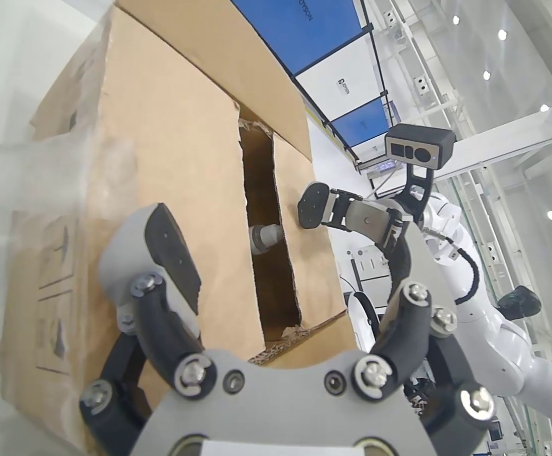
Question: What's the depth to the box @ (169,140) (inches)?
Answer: 6.1

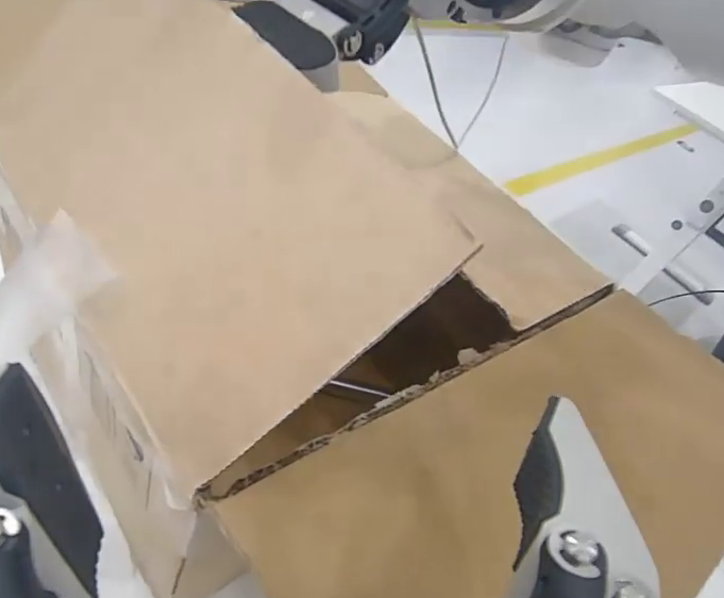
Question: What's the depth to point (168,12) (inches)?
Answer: 8.6

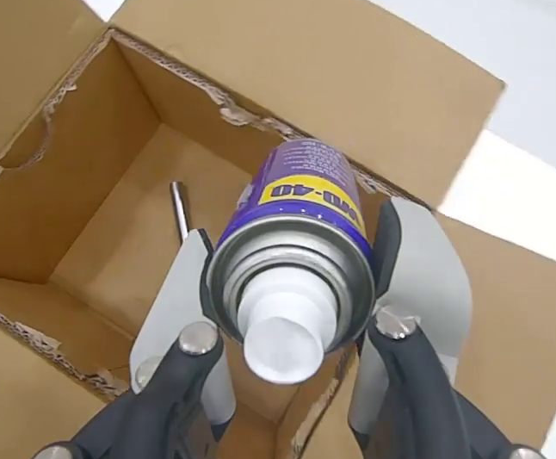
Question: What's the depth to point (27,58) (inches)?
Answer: 12.4

